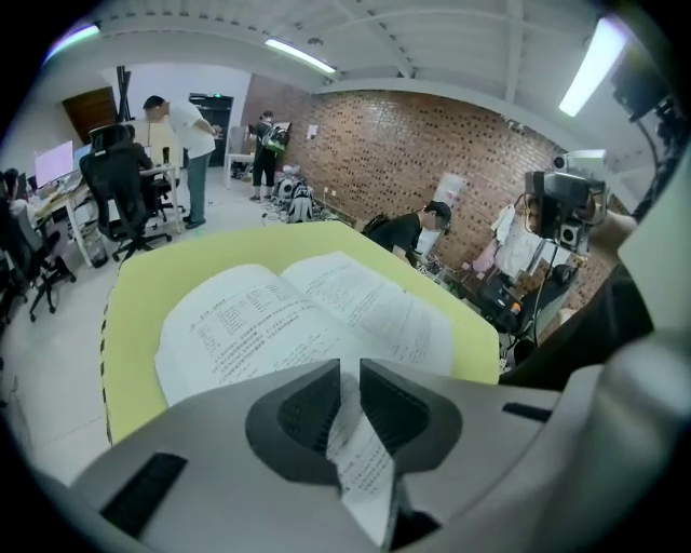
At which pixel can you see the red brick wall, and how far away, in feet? (400, 150), 6.9 feet
